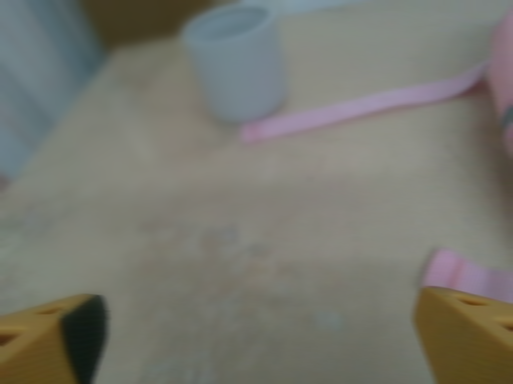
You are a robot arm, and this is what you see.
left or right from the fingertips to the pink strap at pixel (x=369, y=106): right
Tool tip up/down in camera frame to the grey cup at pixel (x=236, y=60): up
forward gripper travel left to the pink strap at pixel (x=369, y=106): 18.5 centimeters
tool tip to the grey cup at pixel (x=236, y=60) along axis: 17.2 centimeters
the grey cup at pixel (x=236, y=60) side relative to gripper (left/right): left
